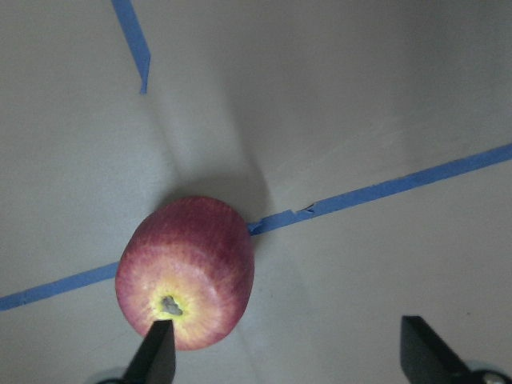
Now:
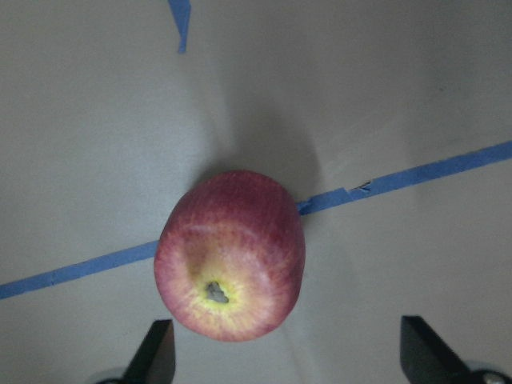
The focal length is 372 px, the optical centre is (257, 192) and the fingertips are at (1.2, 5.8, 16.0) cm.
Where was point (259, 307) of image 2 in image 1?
[209, 318]
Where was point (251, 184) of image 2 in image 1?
[204, 208]
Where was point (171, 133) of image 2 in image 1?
[134, 163]
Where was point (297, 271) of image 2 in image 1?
[243, 285]
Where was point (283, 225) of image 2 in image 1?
[229, 244]
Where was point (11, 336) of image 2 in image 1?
out of view
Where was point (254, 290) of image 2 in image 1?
[203, 302]
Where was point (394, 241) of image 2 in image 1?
[338, 256]
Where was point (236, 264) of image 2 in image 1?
[187, 279]
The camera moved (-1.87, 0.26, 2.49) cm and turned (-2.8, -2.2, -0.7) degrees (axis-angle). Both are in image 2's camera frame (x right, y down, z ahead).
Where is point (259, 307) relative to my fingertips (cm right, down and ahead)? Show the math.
In image 1: (209, 318)
Lens distortion: small
Without the rotation = (209, 318) rotated by (2.8, 2.2, 0.7) degrees = (223, 297)
Shift in x = 223 - 259 = -36 px
Pixels from centre = 223 - 257 = -34 px
Depth = (focal length * move right - pixels from centre * move ahead) / shift = (372 * (-1.87) - (-34) * 2.49) / (-36) = (-695.64 - (-84.66)) / (-36) = -610.98 / (-36) = 17.0 cm
Right of the camera = (x - centre x) * depth / focal length = (259 - 257) * 17.0 / 372 = 0.1 cm
Down from the camera = (y - centre y) * depth / focal length = (307 - 192) * 17.0 / 372 = 5.3 cm
Offset = (right, down, depth) - fingertips = (0.1, 5.3, 17.0) - (1.2, 5.8, 16.0) = (-1.1, -0.5, 1.0) cm
Between the fingers? maybe
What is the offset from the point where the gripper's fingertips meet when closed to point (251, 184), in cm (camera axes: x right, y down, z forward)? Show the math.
In image 1: (204, 208)
Lens distortion: small
Without the rotation = (204, 208) rotated by (2.8, 2.2, 0.7) degrees = (218, 189)
Shift in x = 218 - 251 = -33 px
Pixels from centre = 218 - 257 = -39 px
Depth = (focal length * move right - pixels from centre * move ahead) / shift = (372 * (-1.87) - (-39) * 2.49) / (-33) = (-695.64 - (-97.11)) / (-33) = -598.53 / (-33) = 18.1 cm
Right of the camera = (x - centre x) * depth / focal length = (251 - 257) * 18.1 / 372 = -0.3 cm
Down from the camera = (y - centre y) * depth / focal length = (184 - 192) * 18.1 / 372 = -0.4 cm
Offset = (right, down, depth) - fingertips = (-0.3, -0.4, 18.1) - (1.2, 5.8, 16.0) = (-1.5, -6.2, 2.1) cm
Between the fingers? no
